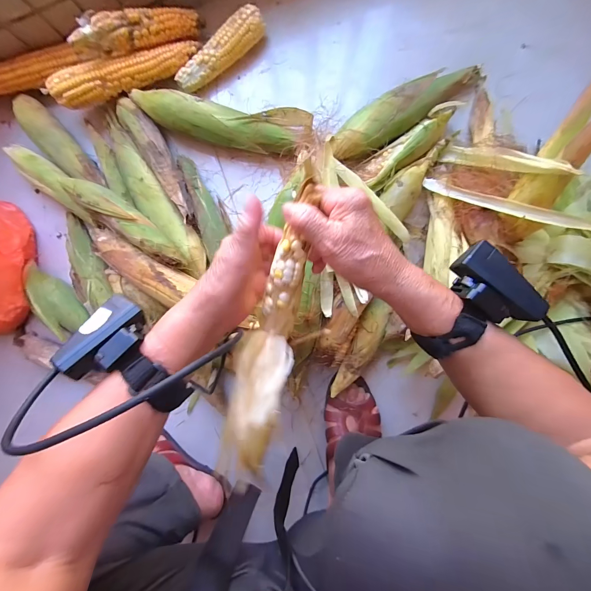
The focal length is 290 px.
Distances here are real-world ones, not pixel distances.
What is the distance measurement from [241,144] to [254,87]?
0.648 m

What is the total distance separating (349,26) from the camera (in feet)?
2.663

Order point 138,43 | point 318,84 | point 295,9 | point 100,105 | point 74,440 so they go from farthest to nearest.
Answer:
point 318,84
point 295,9
point 100,105
point 138,43
point 74,440

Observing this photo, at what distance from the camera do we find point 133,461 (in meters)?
0.222

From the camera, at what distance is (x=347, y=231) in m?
0.226

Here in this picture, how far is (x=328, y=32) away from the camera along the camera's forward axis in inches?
32.60

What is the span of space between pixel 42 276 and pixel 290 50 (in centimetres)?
87.7

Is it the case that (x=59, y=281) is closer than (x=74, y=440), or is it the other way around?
(x=74, y=440)

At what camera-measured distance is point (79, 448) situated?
0.191 meters

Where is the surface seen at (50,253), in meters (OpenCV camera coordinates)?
(-0.411, -0.070, 0.490)

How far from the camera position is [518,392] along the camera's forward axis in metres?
0.214

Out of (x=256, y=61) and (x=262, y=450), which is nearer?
(x=262, y=450)

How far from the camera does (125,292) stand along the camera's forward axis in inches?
17.07

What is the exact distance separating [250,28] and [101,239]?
0.369 metres

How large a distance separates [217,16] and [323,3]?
49.7 centimetres

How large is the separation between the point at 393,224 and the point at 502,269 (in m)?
0.210

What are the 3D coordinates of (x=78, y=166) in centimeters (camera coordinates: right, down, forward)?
(-32.7, -19.4, 43.9)

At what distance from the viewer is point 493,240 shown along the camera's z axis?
0.372 meters

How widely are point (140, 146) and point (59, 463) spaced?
411mm

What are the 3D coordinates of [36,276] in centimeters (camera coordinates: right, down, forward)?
(-40.7, -3.0, 45.9)

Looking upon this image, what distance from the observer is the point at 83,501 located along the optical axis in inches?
7.53

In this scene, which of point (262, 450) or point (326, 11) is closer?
point (262, 450)

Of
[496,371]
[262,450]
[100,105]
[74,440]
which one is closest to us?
[74,440]
